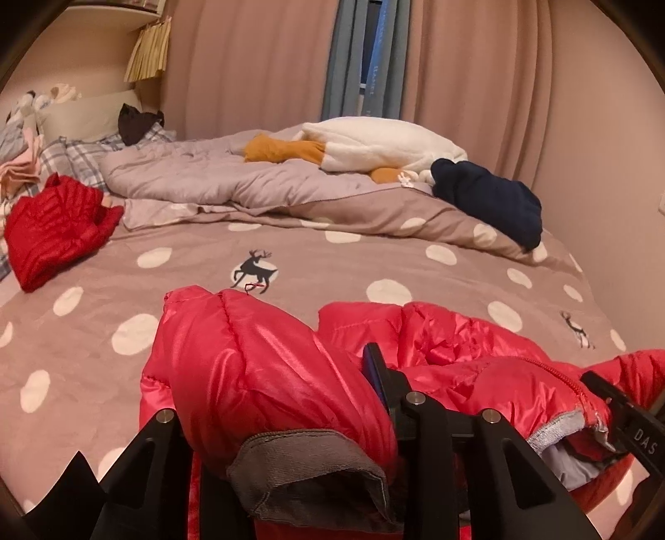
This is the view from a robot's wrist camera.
I want the one farther from the camera, point (272,110) or point (262,376).
point (272,110)
Is a red jacket visible? Yes or no?
yes
